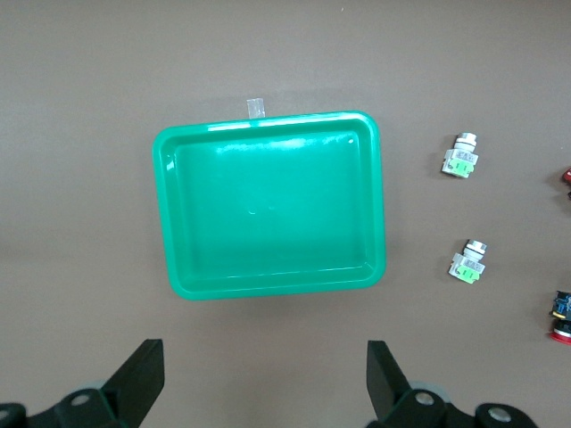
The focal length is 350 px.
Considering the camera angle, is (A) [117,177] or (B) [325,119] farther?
(A) [117,177]

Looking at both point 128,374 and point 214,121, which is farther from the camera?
point 214,121

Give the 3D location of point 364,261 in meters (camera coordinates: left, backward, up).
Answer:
(-0.121, -0.550, -0.070)

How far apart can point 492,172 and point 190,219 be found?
18.85 inches

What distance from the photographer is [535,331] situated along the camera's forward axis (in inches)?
22.25

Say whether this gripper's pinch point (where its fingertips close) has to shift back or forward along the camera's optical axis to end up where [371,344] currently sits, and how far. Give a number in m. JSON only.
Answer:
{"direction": "back", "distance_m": 0.019}

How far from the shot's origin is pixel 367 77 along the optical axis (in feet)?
1.70

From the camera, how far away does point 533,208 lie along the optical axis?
539 millimetres

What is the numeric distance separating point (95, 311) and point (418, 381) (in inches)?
21.85

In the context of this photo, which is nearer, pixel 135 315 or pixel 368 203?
pixel 368 203

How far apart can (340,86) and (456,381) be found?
0.52 m

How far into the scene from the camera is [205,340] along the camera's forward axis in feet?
1.89

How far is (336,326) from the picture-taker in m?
0.57

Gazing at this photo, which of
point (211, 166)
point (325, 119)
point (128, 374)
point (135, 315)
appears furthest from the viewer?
point (135, 315)

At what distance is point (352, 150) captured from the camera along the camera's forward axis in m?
0.53

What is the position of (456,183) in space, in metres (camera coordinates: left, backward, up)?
(-0.262, -0.536, 0.054)

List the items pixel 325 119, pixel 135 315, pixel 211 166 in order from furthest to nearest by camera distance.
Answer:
pixel 135 315 → pixel 211 166 → pixel 325 119

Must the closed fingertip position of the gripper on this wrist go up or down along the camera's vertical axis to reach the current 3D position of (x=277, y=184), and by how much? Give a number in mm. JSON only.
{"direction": "up", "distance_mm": 115}

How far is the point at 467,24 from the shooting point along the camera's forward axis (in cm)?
50.5

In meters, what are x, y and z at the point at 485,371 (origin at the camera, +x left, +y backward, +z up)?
(-0.332, -0.576, -0.258)

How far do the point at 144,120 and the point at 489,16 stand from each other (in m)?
0.54

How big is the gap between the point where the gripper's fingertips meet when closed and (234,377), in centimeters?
47.6

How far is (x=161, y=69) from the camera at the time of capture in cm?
52.0

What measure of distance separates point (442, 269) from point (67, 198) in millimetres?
612

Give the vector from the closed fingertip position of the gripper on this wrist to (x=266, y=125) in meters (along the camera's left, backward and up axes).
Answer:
(0.022, -0.340, 0.197)

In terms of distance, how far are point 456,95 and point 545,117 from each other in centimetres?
14.0

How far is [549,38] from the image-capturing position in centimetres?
50.5
